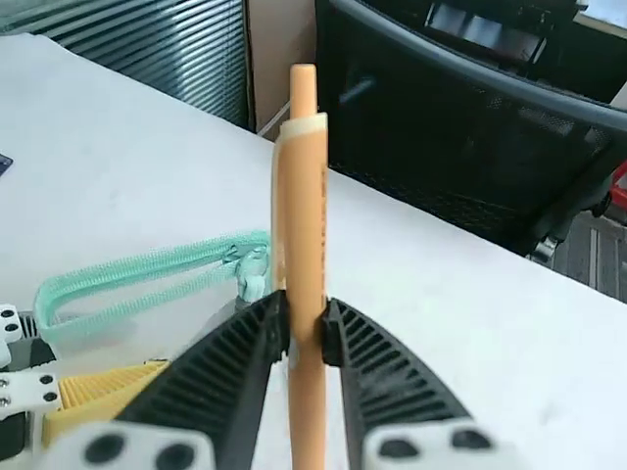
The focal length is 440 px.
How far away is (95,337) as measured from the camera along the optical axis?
41.3 cm

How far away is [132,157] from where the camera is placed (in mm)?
582

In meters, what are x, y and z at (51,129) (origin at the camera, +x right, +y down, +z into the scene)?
(-0.361, -0.141, 0.590)

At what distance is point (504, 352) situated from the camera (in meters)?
0.478

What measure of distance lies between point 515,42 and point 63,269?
4.274 feet

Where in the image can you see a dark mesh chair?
[470,128]

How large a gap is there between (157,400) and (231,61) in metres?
1.397

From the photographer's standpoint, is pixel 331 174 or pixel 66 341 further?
pixel 331 174

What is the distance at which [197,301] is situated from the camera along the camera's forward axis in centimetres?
45.8

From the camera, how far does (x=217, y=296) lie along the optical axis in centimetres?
46.6

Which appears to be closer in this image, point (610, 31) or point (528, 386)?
point (528, 386)

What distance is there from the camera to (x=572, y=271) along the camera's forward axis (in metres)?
1.660

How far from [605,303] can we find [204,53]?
3.734ft

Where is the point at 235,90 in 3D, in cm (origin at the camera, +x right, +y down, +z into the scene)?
(-27.8, -46.4, 141.7)

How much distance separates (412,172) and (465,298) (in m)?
0.315

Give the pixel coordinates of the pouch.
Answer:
(138, 284)

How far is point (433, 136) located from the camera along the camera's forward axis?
693 mm

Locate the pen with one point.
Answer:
(305,246)

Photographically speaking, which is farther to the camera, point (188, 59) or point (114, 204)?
point (188, 59)

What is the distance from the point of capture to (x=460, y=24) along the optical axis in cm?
129.2
